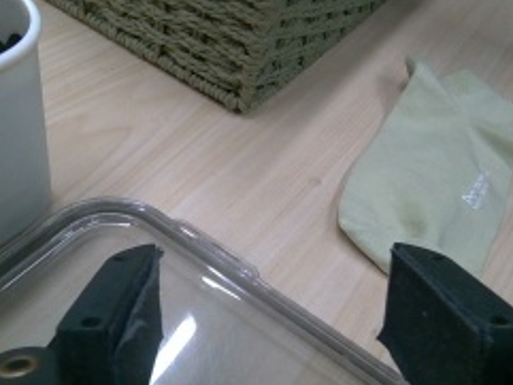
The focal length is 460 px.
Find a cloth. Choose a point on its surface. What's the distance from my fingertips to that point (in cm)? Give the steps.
Where the fingertips would meet: pixel (269, 279), depth ≈ 11.4 cm
Cloth: pixel (426, 192), depth ≈ 23.1 cm
Ahead = object depth − fingertip depth = 23.1 − 11.4 = 11.7 cm
Right of the fingertips ≈ 8.9 cm
Down from the fingertips ≈ -3.6 cm
Distance = √(ahead² + right² + down²) = √(11.7² + 8.9² + (-3.6)²) = 15.1 cm
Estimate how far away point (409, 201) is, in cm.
22.5
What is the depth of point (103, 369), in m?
0.071
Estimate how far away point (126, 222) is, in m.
0.187
